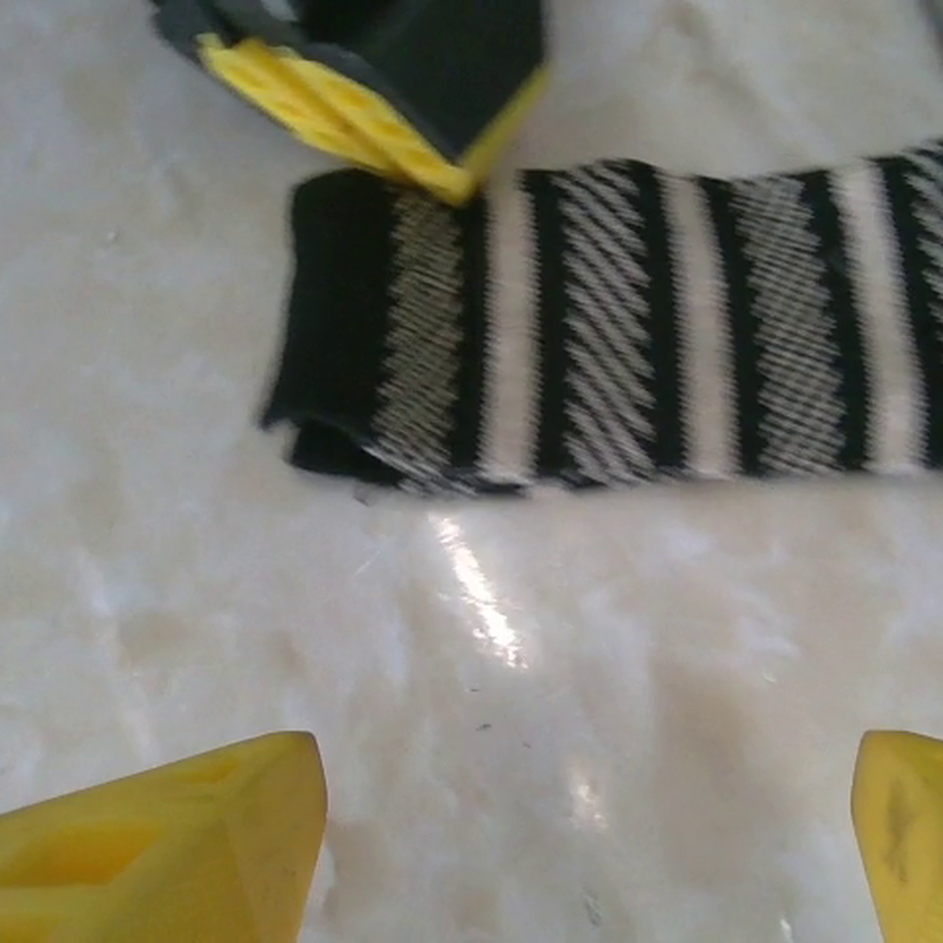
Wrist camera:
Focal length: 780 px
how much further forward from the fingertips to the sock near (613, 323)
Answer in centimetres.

11.6

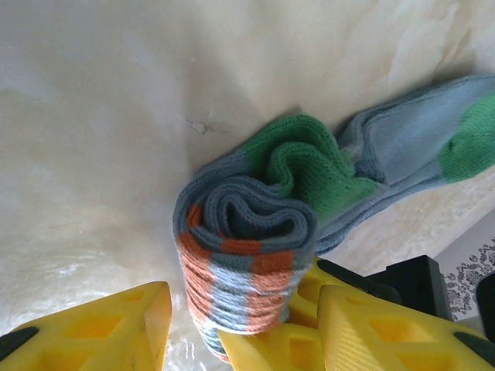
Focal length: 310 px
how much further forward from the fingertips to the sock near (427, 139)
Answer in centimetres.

6.8

